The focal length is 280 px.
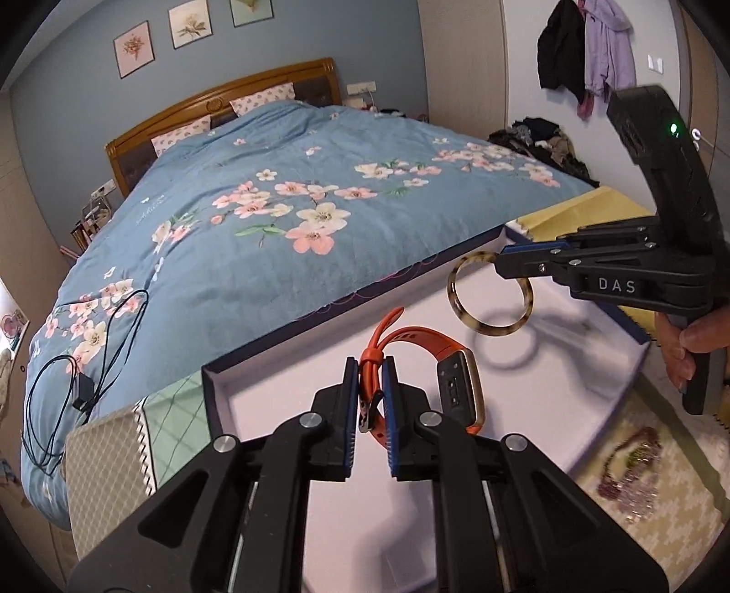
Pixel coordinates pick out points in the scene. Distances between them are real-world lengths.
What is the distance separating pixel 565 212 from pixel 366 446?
0.38 metres

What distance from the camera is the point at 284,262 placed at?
1.298ft

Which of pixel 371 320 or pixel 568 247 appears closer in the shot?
pixel 568 247

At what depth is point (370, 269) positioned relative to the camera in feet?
1.32

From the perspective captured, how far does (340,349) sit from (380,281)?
0.06m

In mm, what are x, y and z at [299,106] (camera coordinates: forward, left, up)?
(1449, 436, 1186)

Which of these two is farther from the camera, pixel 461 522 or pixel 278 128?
pixel 278 128

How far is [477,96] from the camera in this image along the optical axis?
1.62 meters

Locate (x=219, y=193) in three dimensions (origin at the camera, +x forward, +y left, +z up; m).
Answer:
(0.616, 0.381, 0.258)

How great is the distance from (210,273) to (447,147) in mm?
823

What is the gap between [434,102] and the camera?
207.4cm

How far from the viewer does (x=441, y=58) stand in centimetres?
166.2

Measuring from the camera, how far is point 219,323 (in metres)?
0.34

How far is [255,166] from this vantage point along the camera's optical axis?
31.38 inches

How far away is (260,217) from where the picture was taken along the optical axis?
48.3 centimetres

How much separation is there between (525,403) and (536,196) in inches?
21.59

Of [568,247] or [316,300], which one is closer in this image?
[568,247]
